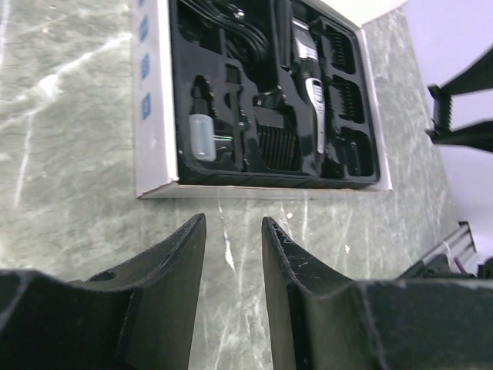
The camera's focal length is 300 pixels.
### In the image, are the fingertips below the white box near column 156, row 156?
yes

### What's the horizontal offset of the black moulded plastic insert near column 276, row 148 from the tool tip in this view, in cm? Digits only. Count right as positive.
3.0

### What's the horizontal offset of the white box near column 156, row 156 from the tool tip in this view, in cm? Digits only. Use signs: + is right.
-5.0

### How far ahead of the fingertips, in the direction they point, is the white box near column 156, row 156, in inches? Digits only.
2.1

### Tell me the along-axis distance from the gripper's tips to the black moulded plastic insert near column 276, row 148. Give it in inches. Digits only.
4.2

